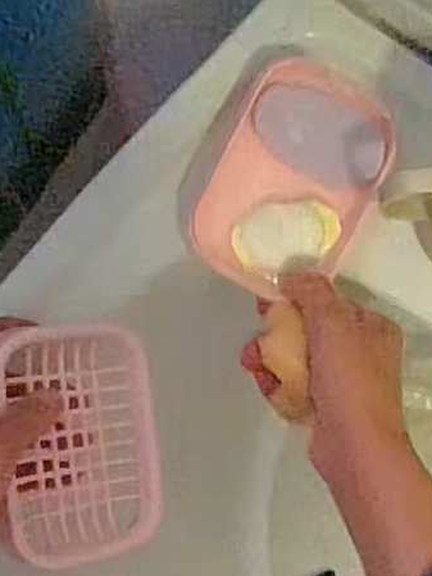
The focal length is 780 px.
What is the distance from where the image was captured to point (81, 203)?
45.1 cm

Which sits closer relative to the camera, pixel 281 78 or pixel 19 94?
pixel 281 78

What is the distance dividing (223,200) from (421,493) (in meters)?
0.195

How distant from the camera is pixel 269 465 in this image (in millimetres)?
530

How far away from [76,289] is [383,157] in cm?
19.1

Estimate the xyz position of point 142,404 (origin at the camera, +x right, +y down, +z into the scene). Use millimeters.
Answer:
(-40, 65, 427)

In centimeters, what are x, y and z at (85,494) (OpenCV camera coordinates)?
(-7.1, 11.2, 41.5)

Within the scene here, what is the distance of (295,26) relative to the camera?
0.470 m

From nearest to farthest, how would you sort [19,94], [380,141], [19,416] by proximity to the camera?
[19,416] → [380,141] → [19,94]

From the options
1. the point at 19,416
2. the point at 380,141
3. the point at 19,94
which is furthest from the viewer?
the point at 19,94

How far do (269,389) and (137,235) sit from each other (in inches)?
4.61

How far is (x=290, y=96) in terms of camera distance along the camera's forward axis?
442 mm

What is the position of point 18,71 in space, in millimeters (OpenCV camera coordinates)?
(-137, -149, 579)

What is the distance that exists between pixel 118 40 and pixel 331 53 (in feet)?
0.743

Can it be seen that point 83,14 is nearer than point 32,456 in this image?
No

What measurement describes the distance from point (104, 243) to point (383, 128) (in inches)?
6.74

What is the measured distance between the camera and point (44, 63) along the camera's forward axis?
23.57 inches

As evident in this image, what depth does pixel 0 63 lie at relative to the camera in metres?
0.559

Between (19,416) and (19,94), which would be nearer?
(19,416)

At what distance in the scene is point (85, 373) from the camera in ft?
1.396

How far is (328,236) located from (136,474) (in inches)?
6.82

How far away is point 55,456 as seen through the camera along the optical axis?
411 millimetres
